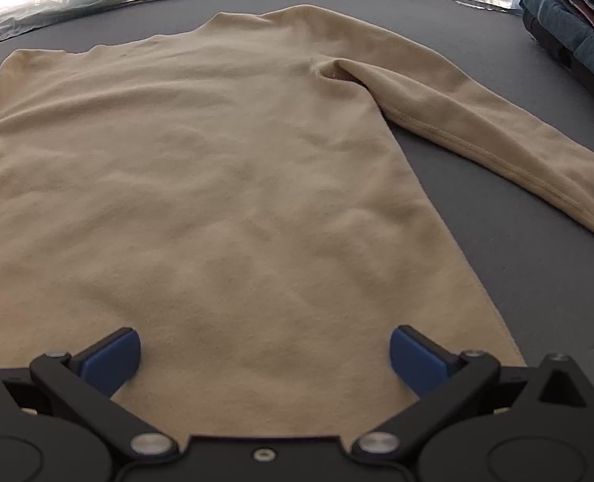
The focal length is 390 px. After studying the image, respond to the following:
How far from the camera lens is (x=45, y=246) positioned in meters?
0.17

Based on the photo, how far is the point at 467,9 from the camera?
51.1 centimetres

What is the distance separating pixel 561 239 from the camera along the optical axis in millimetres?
199

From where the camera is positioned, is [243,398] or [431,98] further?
[431,98]

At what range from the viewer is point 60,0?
17.30 inches

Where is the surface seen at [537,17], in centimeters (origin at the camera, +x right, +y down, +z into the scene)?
(31.3, -28.0, 36.4)

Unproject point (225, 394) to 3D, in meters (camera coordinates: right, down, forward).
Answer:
(-0.026, 0.057, 0.134)

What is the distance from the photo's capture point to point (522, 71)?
0.36 meters

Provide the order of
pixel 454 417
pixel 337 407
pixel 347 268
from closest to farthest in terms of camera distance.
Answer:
1. pixel 454 417
2. pixel 337 407
3. pixel 347 268

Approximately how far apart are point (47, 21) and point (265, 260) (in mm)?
569

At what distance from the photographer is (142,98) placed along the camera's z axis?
10.57 inches

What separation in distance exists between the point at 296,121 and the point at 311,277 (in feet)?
0.40

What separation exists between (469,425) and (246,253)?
0.13 m

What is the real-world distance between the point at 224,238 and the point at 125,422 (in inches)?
4.98

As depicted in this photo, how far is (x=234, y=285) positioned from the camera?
0.17 metres

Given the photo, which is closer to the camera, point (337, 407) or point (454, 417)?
point (454, 417)

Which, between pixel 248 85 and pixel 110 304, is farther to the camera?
pixel 248 85

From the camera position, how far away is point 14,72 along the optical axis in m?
0.29

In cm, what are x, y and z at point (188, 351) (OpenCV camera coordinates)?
(-4.2, 4.4, 14.4)

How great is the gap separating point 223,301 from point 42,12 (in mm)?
587

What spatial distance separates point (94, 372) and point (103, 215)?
118 mm

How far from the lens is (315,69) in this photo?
28.6 cm

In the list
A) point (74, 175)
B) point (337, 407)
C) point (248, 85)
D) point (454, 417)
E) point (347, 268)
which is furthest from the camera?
point (248, 85)
